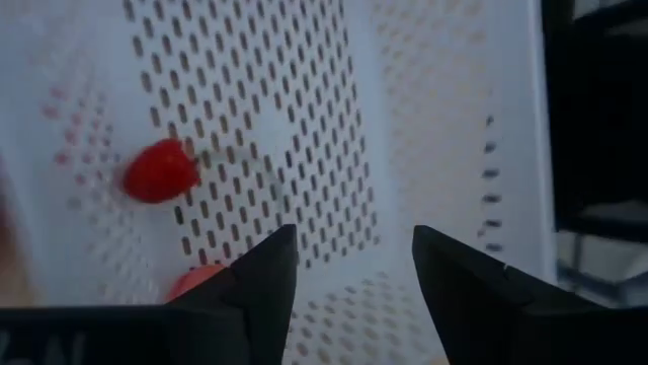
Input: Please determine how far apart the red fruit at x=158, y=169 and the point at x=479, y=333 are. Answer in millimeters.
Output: 134 mm.
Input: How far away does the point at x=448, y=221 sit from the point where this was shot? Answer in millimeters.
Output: 177 mm.
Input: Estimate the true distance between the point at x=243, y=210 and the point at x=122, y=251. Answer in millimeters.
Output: 56 mm.
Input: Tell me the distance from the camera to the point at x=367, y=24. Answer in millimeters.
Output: 189 mm.
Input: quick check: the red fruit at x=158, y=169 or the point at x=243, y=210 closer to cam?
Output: The red fruit at x=158, y=169.
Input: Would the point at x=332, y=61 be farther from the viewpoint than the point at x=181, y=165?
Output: Yes.
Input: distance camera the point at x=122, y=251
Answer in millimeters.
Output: 144 mm.
